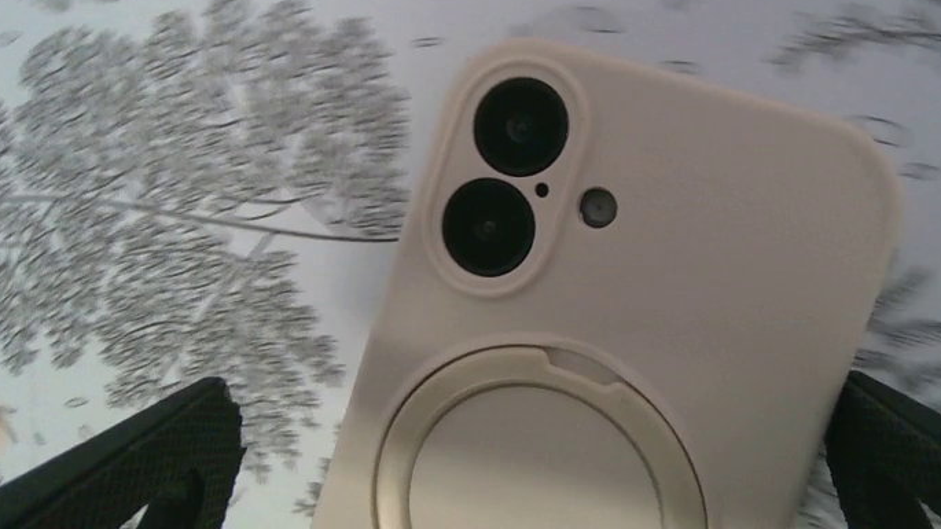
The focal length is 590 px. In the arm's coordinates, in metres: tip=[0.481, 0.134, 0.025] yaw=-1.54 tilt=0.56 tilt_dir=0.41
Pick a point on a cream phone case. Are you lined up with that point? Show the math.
Cream phone case: at (596, 390)
Going straight down, the gripper lands at: (538, 411)
Offset right in the picture ≈ 0.009 m
Offset up in the picture ≈ 0.004 m
Picture right, in the arm's axes = (cos(yaw), sin(yaw)) = (cos(-1.54), sin(-1.54)) = (0.031, -1.000)
Picture up, in the arm's axes = (-sin(yaw), cos(yaw)) = (1.000, 0.031)
Move = offset right · picture right + offset up · picture up = 0.009 · (0.031, -1.000) + 0.004 · (1.000, 0.031) = (0.004, -0.009) m
Goal = tip + move = (0.481, 0.134) + (0.004, -0.009) = (0.485, 0.125) m
Distance to move = √(0.004² + (-0.009)²) = 0.010 m
Lined up (within 0.02 m)? 0.010 < 0.02, so yes
